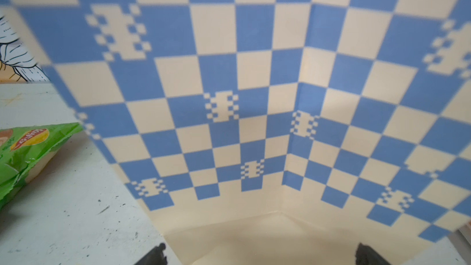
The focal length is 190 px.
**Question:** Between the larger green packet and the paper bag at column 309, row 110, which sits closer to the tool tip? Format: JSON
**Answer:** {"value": "paper bag"}

